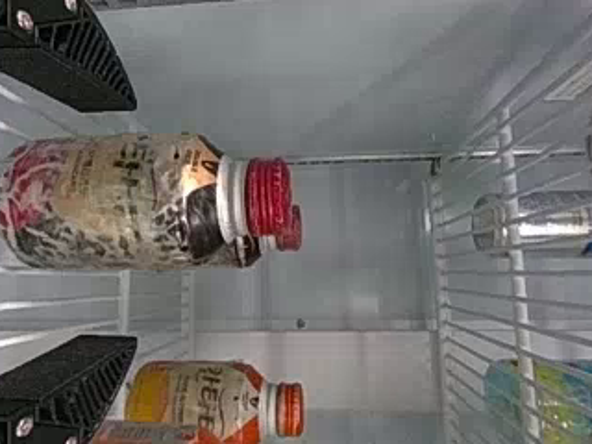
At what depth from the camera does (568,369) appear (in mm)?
216

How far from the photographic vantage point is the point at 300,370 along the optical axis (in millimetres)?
442

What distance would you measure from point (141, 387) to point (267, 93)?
23.5cm

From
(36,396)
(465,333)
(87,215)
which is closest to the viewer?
(36,396)

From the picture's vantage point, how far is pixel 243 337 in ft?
1.481

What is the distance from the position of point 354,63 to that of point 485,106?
0.427 ft

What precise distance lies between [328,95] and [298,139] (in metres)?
0.096

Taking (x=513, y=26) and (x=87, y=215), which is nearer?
(x=87, y=215)

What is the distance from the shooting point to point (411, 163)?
1.510 feet

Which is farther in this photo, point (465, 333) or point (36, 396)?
point (465, 333)

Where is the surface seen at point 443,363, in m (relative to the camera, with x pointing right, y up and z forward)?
(0.152, -0.147, 0.420)

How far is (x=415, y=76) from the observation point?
0.887ft

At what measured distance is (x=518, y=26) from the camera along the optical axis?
0.216 metres

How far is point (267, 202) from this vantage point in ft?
0.583

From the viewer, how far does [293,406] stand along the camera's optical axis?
29.6cm

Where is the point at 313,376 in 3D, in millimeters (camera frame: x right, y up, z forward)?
(19, -169, 440)

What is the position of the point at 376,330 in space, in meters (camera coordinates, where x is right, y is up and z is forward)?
(0.088, -0.119, 0.446)

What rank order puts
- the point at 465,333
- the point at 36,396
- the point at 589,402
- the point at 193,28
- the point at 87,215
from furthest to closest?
the point at 465,333, the point at 589,402, the point at 193,28, the point at 87,215, the point at 36,396

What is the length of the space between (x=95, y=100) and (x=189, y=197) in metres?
0.057

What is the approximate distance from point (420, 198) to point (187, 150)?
13.66 inches

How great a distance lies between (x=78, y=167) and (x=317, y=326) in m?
0.342

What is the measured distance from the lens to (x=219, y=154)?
7.27 inches

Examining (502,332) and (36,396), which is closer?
(36,396)
